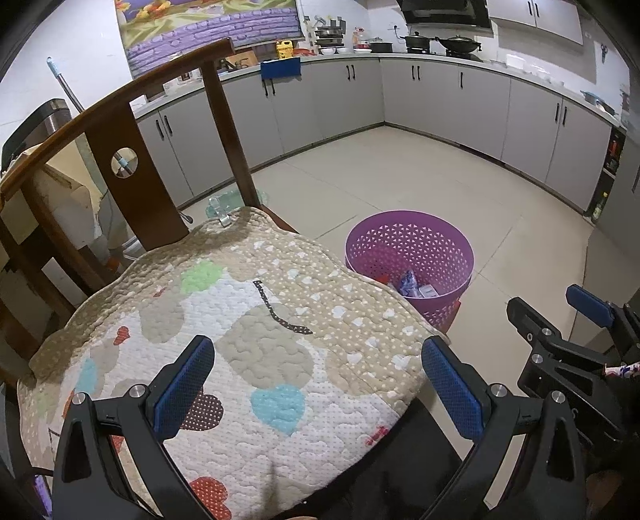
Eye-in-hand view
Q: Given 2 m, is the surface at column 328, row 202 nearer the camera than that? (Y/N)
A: Y
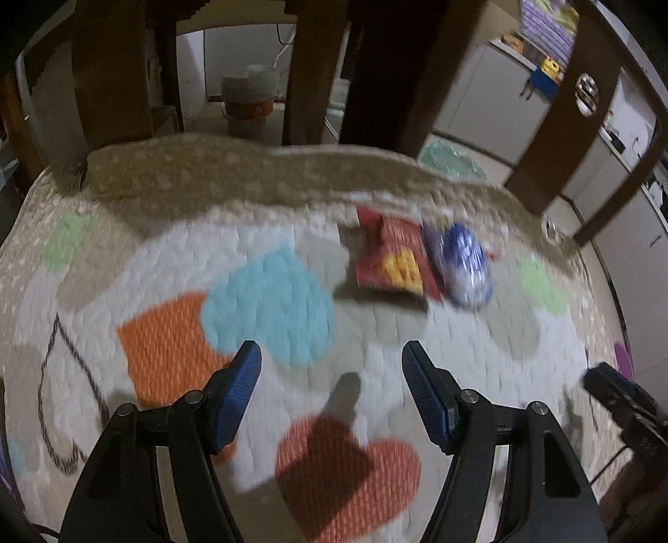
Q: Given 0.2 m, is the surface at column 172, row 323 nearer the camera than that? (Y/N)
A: Y
